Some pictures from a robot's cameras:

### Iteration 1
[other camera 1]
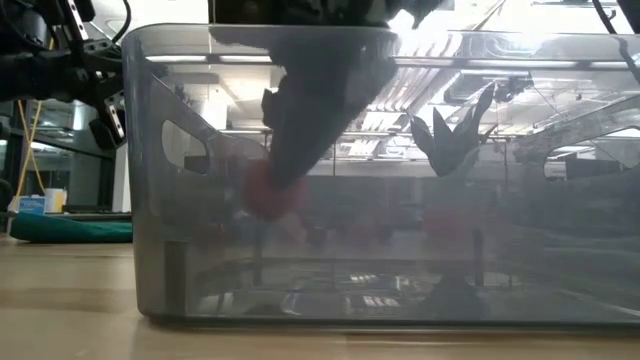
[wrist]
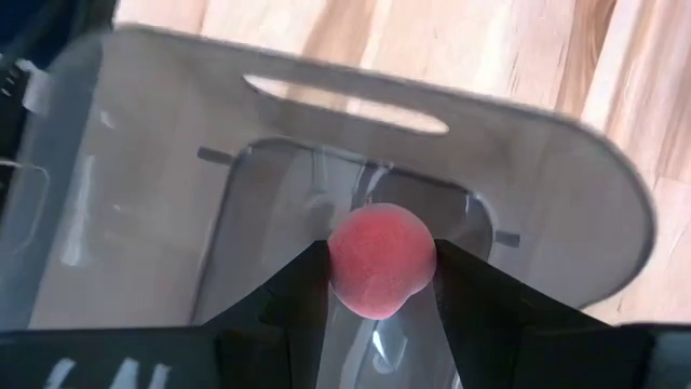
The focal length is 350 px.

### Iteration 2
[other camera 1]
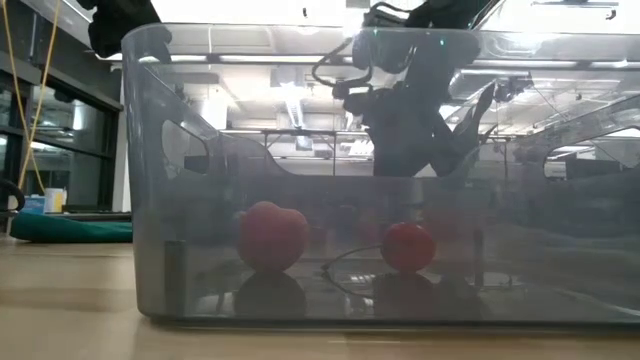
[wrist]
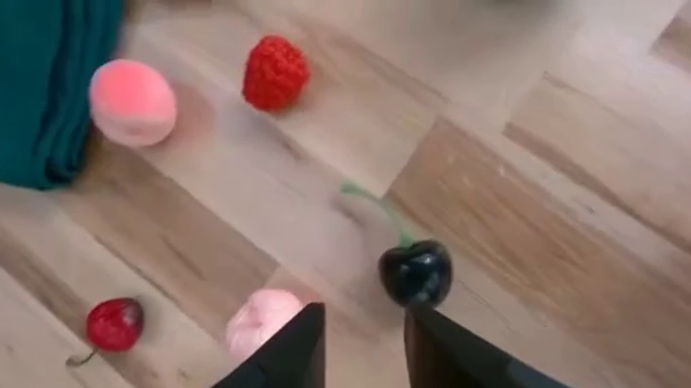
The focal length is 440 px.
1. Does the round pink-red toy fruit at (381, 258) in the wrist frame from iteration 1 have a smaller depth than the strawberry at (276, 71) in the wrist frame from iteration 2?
Yes.
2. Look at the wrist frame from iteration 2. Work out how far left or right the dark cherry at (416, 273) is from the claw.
Right by 1.9 centimeters.
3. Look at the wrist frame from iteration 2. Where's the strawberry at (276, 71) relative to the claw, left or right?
Left.
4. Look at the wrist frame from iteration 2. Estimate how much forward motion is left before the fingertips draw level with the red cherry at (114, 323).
6.2 centimeters.
